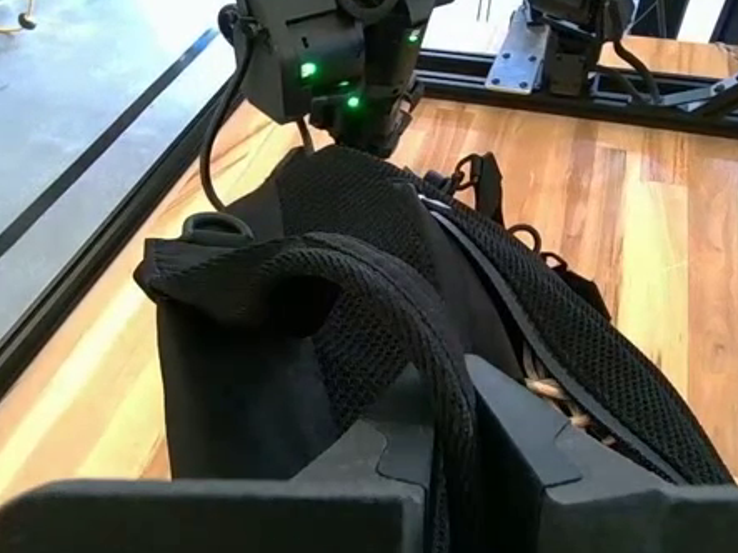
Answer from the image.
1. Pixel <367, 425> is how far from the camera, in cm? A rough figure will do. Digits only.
7
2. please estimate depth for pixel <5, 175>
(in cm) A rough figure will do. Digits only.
192
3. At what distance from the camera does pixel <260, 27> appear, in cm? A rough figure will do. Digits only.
32
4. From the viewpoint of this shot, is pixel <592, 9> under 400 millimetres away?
No.
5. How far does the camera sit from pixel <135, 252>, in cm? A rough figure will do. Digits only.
53
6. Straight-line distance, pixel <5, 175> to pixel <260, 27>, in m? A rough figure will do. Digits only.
2.00
